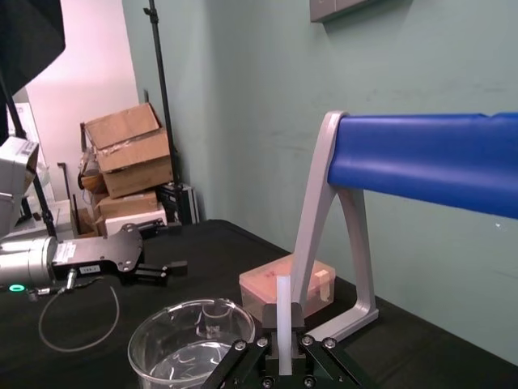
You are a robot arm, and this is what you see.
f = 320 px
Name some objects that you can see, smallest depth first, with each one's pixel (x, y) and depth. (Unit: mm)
1. clear glass bowl: [180, 346], 284 mm
2. clear plastic box: [258, 286], 428 mm
3. black softbox: [31, 32], 1005 mm
4. black light stand: [47, 216], 1019 mm
5. cardboard box: [108, 207], 1661 mm
6. cardboard box: [108, 130], 1673 mm
7. cardboard box: [150, 146], 1734 mm
8. cardboard box: [133, 179], 1759 mm
9. cardboard box: [87, 228], 2393 mm

